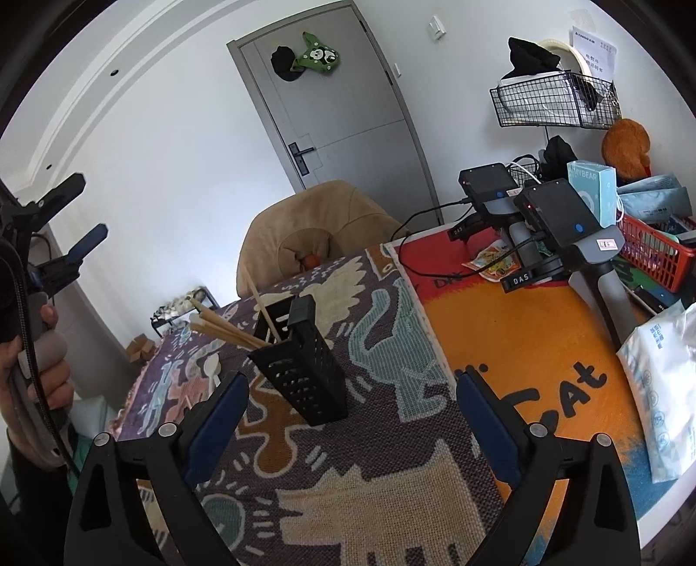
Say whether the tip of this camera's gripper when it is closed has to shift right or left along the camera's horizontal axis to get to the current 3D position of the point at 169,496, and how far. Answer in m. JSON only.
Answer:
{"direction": "left", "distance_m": 0.044}

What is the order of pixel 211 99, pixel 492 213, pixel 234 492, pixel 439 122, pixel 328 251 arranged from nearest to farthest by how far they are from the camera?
pixel 234 492
pixel 492 213
pixel 328 251
pixel 439 122
pixel 211 99

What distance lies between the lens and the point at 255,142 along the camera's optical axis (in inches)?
57.30

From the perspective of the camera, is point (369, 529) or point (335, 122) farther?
point (335, 122)

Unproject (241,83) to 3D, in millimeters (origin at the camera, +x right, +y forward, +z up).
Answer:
(-721, 1208, 1405)

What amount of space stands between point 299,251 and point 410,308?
0.516 meters

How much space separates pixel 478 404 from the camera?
8.6 cm

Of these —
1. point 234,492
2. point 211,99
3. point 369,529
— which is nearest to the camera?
point 369,529

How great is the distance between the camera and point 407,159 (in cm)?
158.5

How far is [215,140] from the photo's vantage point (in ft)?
4.613

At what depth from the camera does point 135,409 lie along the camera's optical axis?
428 millimetres

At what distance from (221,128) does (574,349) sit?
2002 mm

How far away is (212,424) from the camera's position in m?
0.075

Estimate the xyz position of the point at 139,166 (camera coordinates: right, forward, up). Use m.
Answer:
(-1.639, 1.381, 1.030)

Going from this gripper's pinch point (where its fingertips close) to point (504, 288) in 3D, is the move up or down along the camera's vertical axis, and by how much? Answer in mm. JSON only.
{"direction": "up", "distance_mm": 50}

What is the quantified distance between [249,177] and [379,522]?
187.9 cm

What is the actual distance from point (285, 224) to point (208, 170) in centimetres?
126.2

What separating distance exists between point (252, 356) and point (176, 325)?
7.710 ft

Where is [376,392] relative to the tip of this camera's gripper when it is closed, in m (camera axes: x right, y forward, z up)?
(0.025, 0.153, -0.066)

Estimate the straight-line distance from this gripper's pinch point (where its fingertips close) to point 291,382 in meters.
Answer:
0.130

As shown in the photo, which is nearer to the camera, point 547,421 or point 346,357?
point 547,421

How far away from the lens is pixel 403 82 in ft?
3.840

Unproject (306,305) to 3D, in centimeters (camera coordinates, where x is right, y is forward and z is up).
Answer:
(-4.1, 23.8, -0.5)

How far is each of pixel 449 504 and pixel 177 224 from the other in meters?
2.209

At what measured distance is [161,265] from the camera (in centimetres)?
184.3

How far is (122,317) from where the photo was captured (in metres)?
2.085

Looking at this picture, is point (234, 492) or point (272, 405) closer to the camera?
point (234, 492)
